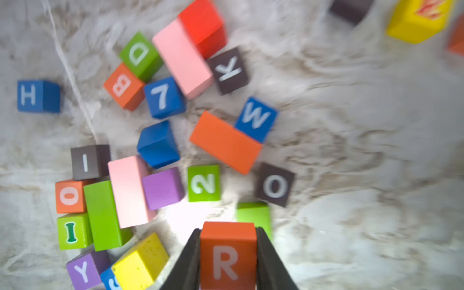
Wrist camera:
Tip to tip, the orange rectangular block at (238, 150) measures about 0.059 m.
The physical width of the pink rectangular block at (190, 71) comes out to 0.030 m.
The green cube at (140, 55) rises 0.015 m from the table.
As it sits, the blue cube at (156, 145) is 0.020 m tall.
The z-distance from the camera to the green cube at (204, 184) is 0.144 m.
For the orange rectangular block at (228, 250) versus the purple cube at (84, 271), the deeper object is the purple cube.
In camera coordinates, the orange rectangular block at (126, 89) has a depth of 0.152 m.
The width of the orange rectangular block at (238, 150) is 0.029 m.
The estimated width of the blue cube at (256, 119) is 0.028 m.
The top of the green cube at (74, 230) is 0.019 m above the table.
